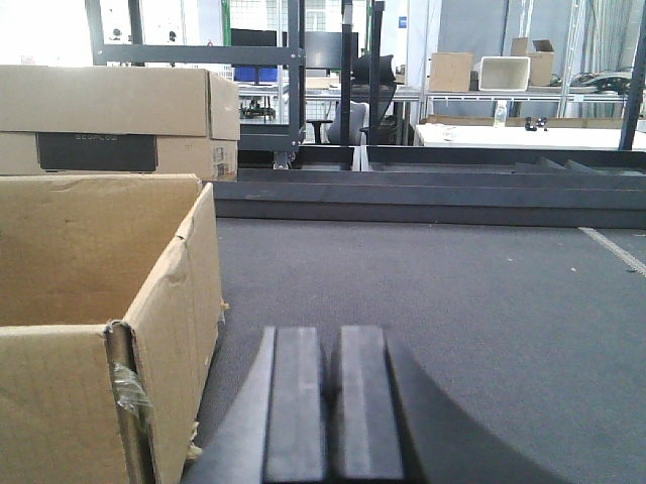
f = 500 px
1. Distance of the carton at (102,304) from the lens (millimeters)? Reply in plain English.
The distance from the camera to the carton at (102,304) is 586 mm.
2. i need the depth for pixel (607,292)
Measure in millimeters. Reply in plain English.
Pixel (607,292) sits 725 mm from the camera.
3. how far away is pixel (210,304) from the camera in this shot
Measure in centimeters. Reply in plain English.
The estimated depth of pixel (210,304) from the camera is 52.5 cm.
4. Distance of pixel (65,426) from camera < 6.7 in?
no
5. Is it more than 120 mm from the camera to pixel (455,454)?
no
